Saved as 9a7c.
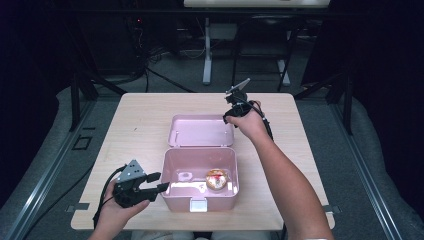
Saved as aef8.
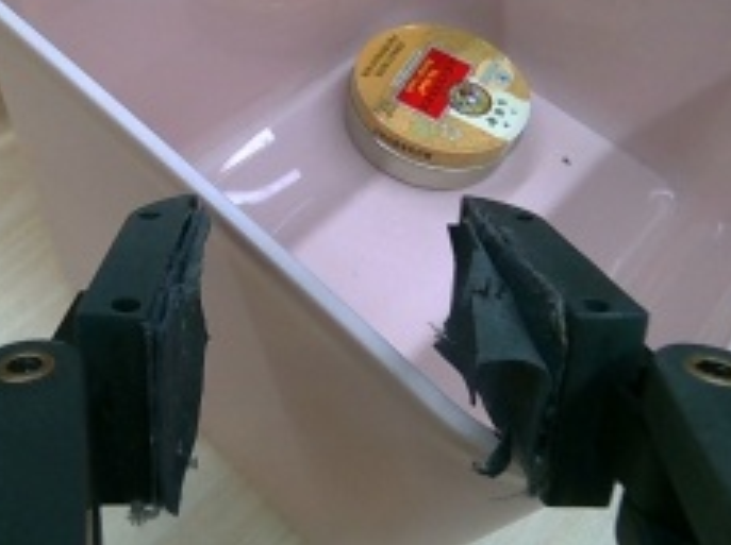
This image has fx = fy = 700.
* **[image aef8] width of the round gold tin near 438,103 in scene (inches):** 2.7
